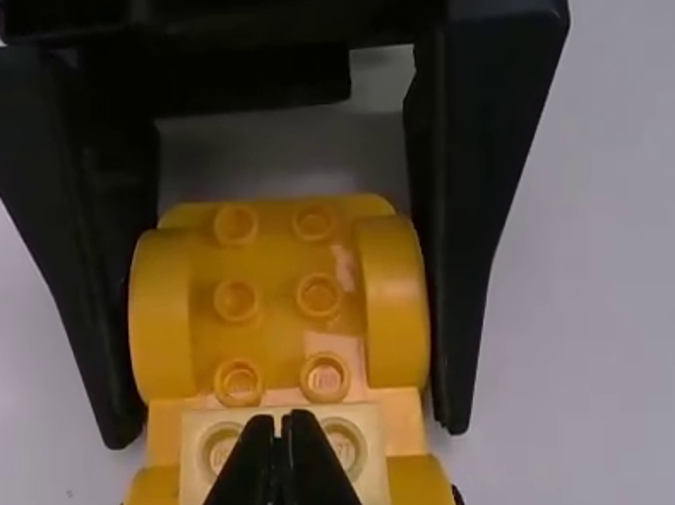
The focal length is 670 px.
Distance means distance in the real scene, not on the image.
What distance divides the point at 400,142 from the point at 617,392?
3.02 inches

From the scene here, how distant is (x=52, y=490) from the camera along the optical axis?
13.8 cm

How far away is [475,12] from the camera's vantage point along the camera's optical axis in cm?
10.3

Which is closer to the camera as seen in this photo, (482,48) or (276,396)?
(482,48)

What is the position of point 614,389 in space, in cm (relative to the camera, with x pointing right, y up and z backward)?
(5.9, -2.9, -15.2)

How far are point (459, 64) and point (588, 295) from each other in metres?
0.076

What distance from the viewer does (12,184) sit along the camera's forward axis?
0.367 feet

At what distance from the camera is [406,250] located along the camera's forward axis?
0.420 feet

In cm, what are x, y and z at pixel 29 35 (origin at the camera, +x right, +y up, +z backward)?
(-5.2, 3.7, -10.6)

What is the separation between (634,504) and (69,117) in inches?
5.22

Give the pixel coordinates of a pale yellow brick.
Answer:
[206, 464]

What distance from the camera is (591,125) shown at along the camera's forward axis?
178mm

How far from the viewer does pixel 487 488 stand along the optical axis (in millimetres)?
142

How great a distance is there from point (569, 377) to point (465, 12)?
0.086 metres

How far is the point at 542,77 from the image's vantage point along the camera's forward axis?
4.26 inches

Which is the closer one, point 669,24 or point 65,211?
point 65,211

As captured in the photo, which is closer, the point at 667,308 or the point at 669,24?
the point at 667,308

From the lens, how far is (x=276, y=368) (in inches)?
5.07
